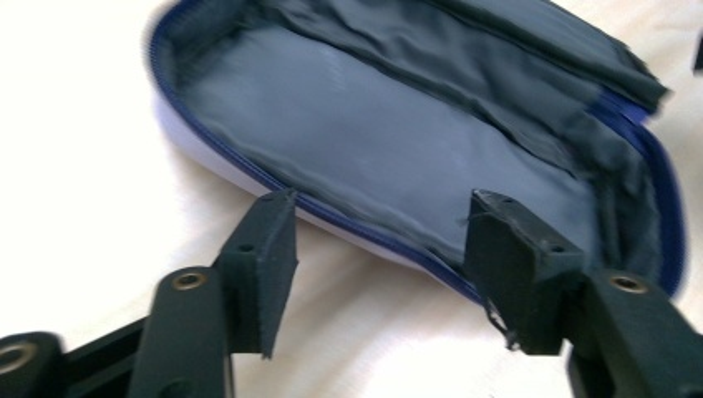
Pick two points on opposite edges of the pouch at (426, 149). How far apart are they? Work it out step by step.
Physical span: about 22.9 cm
Edge pixels: (184, 149), (662, 149)
Span in pixels = 662 - 184 = 478 px
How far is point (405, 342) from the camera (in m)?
0.15
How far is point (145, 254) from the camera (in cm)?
14.1
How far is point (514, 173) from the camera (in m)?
0.19
